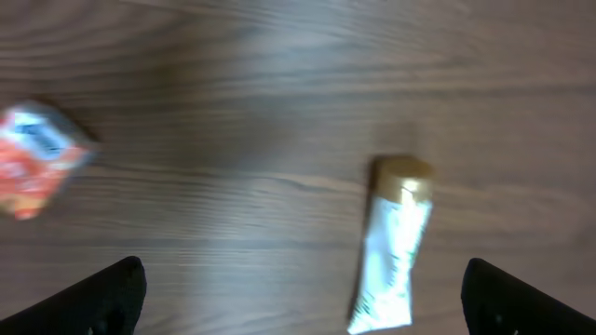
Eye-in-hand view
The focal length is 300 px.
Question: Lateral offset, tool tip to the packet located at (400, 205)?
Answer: Right 88 millimeters.

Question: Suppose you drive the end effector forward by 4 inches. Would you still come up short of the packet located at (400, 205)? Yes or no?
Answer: Yes.

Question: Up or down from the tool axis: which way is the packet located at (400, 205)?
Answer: Down.

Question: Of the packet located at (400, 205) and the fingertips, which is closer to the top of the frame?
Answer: The packet located at (400, 205).

